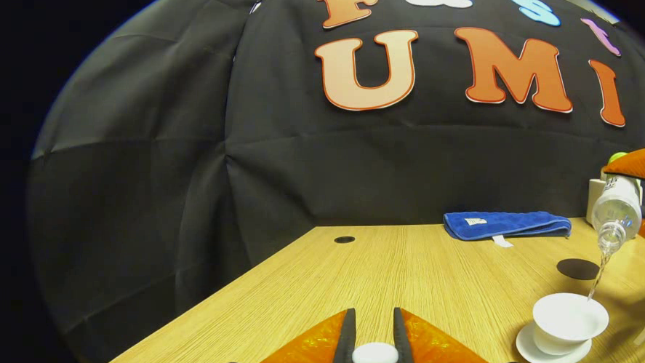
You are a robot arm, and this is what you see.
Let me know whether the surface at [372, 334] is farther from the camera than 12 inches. no
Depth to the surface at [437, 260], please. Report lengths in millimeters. 382 millimeters
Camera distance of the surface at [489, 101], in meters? 0.484 meters
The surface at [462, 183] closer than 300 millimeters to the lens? no
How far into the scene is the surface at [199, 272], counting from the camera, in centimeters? 52.3 centimeters
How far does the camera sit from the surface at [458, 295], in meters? 0.246 meters
